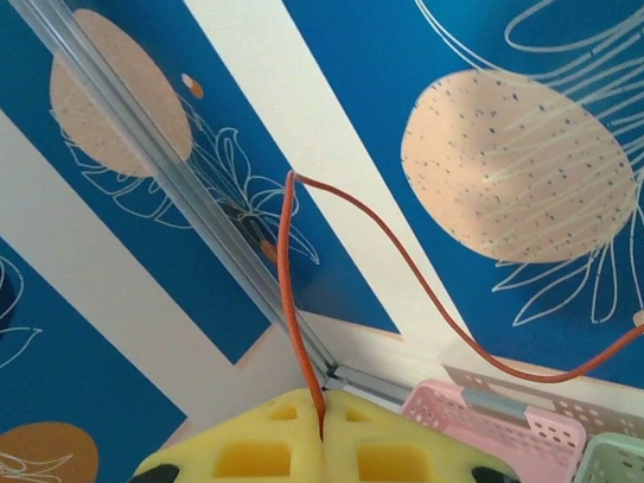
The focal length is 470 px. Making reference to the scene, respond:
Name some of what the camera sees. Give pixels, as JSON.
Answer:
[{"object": "orange wire", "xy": [285, 271]}]

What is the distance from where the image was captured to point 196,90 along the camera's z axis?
53.8 centimetres

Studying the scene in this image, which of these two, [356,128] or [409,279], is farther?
[409,279]

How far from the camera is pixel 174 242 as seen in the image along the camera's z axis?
2.390 feet

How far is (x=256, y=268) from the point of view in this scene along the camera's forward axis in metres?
0.781

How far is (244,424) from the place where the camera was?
7.6 centimetres

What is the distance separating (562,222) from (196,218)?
54.8 cm

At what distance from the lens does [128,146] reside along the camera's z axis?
685 millimetres

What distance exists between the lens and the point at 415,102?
0.346m

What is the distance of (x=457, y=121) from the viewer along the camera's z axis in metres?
0.333

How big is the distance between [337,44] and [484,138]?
0.132 metres

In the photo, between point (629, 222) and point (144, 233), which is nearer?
point (629, 222)

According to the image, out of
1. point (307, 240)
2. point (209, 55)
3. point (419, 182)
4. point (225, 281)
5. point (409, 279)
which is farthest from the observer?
point (225, 281)

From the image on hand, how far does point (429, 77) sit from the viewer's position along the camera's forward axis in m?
0.323

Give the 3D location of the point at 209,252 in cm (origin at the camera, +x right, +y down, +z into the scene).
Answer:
(-18.4, 1.8, 76.2)

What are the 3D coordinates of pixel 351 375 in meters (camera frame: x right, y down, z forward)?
(0.052, 0.237, 0.822)

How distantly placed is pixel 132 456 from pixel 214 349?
0.195 m

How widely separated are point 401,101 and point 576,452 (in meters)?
0.356
